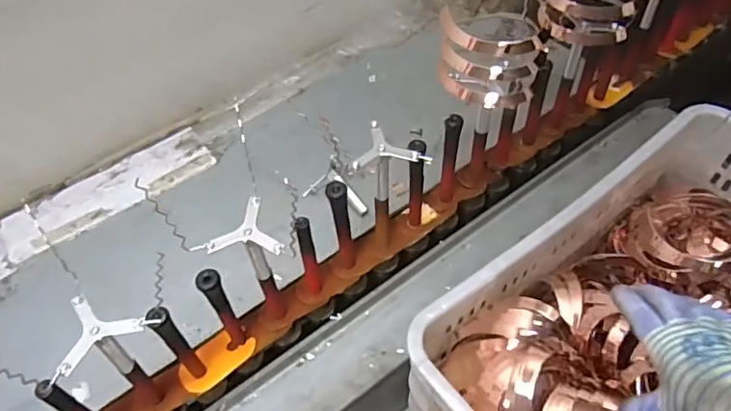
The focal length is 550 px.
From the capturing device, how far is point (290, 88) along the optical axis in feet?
2.987

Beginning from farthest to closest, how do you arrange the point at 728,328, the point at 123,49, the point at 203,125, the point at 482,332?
the point at 203,125
the point at 123,49
the point at 482,332
the point at 728,328

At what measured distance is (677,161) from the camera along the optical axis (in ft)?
2.535

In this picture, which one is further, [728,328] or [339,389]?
[339,389]

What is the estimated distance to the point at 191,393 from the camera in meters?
0.592

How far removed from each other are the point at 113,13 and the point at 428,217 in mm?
497

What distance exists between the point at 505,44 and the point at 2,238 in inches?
27.25

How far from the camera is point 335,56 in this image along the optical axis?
0.936 meters

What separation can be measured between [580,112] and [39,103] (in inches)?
29.69

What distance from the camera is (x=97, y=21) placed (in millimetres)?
723

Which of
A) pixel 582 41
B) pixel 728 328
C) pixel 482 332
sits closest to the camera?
pixel 728 328

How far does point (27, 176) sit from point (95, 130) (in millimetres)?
110

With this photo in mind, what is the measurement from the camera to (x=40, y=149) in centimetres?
76.2

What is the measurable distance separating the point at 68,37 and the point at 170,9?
0.140 m

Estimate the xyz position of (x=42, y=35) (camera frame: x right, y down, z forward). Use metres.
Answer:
(-0.401, -0.211, 0.685)

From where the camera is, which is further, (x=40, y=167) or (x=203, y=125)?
(x=203, y=125)

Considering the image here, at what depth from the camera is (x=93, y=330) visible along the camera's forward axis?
457 mm

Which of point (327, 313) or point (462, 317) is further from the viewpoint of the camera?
point (327, 313)

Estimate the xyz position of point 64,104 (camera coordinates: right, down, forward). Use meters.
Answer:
(-0.411, -0.137, 0.753)

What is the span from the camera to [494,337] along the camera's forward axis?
583 millimetres

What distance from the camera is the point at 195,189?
78.0 centimetres

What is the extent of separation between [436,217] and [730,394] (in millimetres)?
392

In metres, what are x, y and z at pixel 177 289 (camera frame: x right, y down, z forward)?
(-0.226, 0.102, 0.665)
